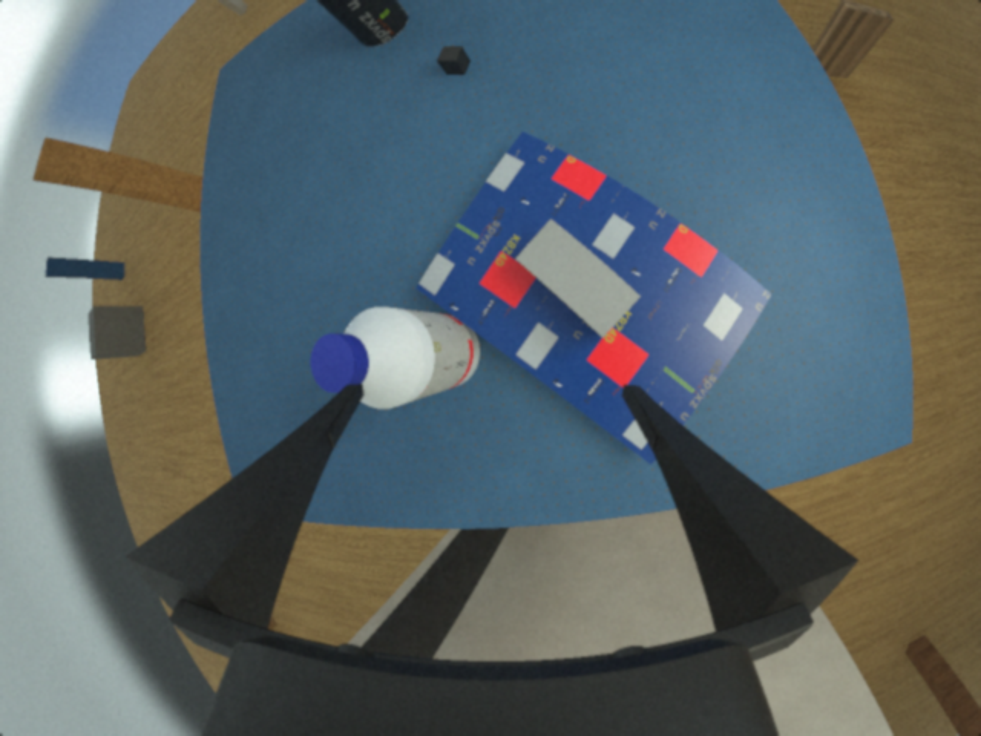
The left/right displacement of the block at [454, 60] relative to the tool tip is 3.6 cm to the left.
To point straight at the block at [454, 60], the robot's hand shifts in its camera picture up.
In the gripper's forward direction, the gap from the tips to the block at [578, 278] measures 10.3 cm.
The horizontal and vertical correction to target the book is 9.9 cm to the right and 3.7 cm up.
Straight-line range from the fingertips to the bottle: 8.9 cm.
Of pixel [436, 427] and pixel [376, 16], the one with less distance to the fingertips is pixel [436, 427].
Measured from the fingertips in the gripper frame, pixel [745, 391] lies 19.7 cm to the right, 6.1 cm down and 10.4 cm forward.
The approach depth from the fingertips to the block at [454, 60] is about 24.8 cm.
